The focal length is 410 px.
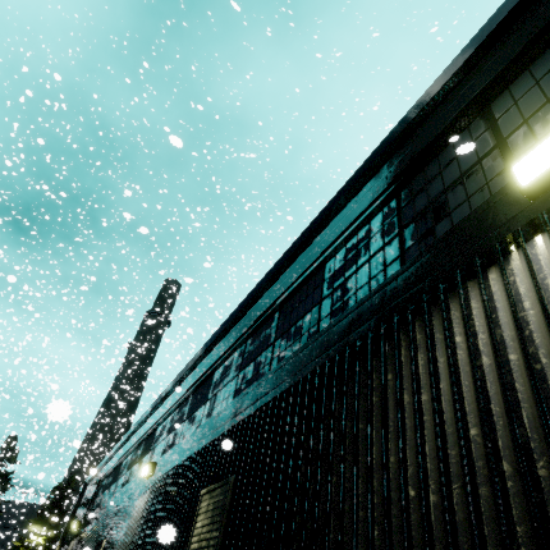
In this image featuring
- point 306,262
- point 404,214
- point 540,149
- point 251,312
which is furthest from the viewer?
point 251,312

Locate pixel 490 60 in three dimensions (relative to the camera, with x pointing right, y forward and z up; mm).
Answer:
(2117, 4254, 2070)

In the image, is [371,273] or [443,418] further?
[371,273]

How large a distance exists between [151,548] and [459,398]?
6160 mm

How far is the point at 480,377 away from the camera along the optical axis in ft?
8.00

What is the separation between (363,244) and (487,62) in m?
2.17

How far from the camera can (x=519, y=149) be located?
3.43 m

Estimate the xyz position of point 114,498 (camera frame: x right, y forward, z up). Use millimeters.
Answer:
(-4579, 11075, -6396)

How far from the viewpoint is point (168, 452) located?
8177mm

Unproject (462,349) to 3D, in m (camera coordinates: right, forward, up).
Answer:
(1.24, 2.68, -0.51)

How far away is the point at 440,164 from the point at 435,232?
37.3 inches

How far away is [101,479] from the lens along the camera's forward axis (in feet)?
51.2

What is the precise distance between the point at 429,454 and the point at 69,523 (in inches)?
801

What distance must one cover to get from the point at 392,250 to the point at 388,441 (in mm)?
2209

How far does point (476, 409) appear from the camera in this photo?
7.69 feet

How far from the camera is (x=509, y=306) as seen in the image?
99.4 inches

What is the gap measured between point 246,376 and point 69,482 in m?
52.4

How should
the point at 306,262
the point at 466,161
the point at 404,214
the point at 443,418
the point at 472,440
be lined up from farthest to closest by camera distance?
the point at 306,262
the point at 404,214
the point at 466,161
the point at 443,418
the point at 472,440

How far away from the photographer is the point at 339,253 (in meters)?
5.64

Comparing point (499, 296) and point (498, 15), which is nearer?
point (499, 296)

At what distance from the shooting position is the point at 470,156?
401 centimetres

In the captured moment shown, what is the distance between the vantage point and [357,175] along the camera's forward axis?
18.4ft

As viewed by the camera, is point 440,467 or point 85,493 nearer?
point 440,467
